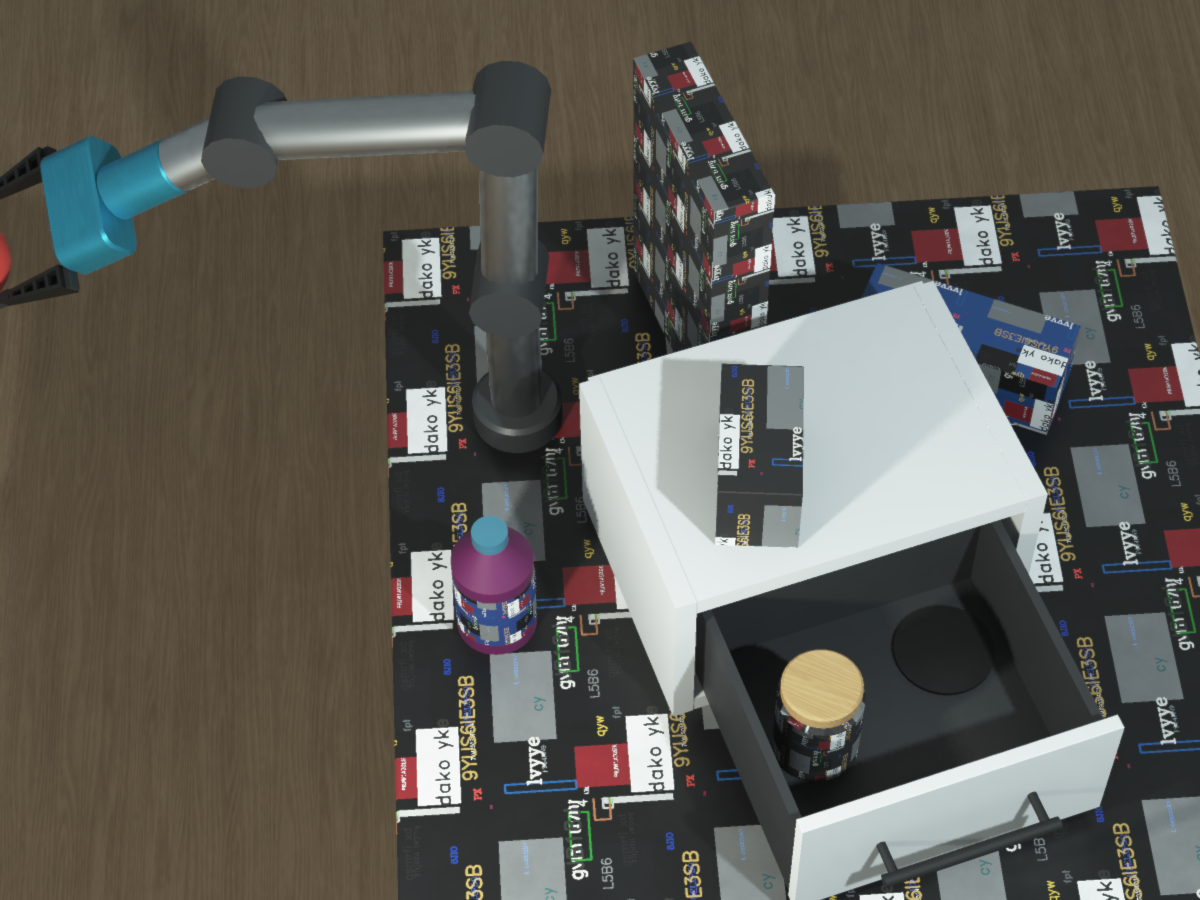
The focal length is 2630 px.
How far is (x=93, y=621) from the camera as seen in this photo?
3246mm

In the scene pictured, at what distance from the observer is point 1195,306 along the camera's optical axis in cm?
350.1

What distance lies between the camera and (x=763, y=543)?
2.088m

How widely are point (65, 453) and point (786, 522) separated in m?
1.569

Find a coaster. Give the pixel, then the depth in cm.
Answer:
[944, 650], 221.0 cm

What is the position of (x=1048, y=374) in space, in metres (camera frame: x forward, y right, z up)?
(2.311, 0.394, 0.066)

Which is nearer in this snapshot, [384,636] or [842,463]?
[842,463]

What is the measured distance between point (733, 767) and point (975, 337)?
17.87 inches

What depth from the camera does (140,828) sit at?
3.085 m

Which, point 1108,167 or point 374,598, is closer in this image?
point 374,598

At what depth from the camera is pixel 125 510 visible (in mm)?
3338

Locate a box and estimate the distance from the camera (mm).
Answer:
[696,205], 2182 mm

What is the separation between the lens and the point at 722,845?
2.138 meters

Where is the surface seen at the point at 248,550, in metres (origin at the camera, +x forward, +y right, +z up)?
(3.302, -0.441, -0.126)

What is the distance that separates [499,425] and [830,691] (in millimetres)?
430

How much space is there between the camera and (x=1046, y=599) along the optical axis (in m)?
2.265

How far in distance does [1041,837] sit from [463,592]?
513 millimetres

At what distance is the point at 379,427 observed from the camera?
3.406m

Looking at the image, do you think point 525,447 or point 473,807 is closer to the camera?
point 473,807
